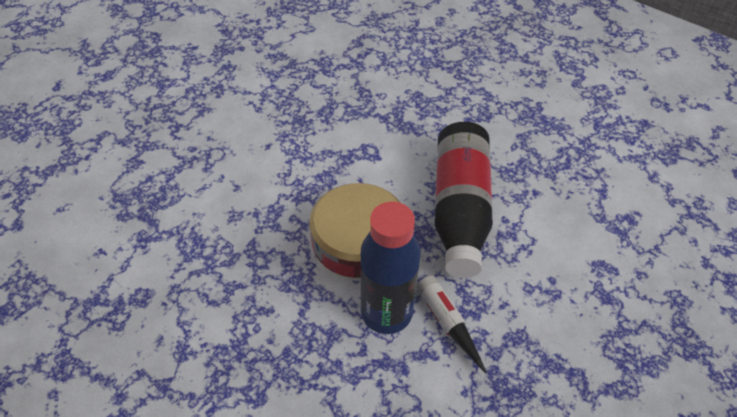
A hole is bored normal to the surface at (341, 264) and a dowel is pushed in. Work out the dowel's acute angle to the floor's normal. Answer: 90°.
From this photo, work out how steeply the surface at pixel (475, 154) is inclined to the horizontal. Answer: 19°.
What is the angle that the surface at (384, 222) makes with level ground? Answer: 0°.
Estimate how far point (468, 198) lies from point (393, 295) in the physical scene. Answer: 123 millimeters.
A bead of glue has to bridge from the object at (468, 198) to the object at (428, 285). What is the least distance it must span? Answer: 11 millimeters.
